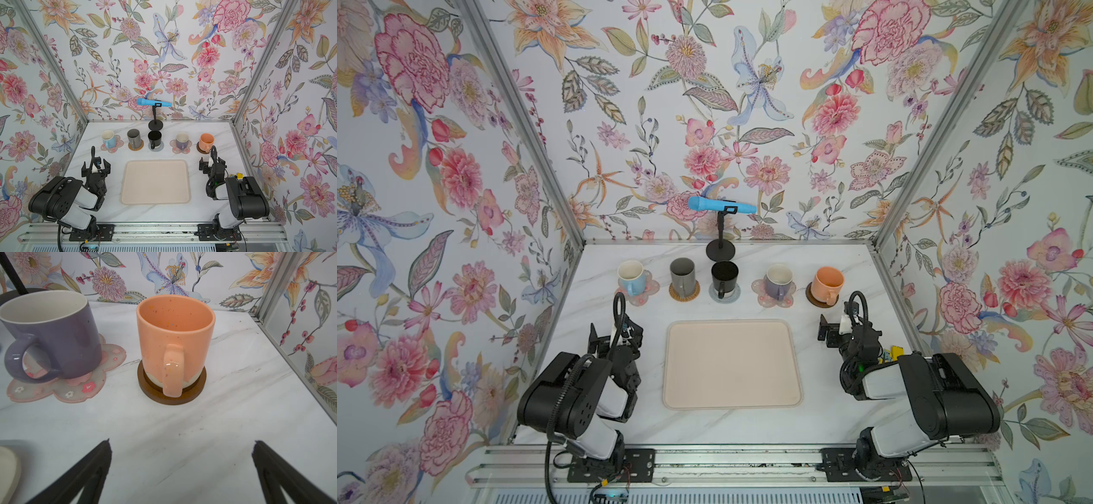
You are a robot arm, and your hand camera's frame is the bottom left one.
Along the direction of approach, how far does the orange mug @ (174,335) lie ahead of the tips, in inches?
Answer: 2.8 inches
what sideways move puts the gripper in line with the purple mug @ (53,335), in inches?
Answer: left by 5.5 inches
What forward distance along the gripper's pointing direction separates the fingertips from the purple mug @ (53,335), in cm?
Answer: 9.8 centimeters
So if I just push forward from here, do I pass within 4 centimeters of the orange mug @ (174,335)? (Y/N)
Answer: N
